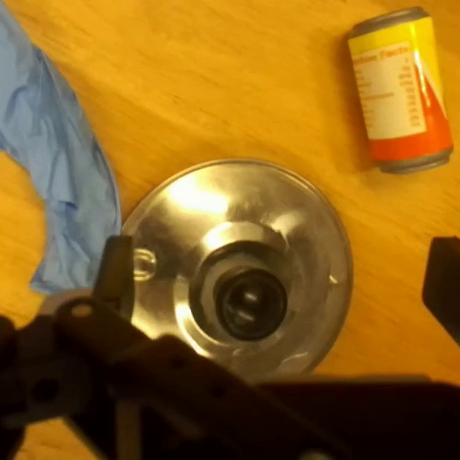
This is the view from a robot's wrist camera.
**Please tell me how long the can is. Give it in inches. Number only.**
2.2

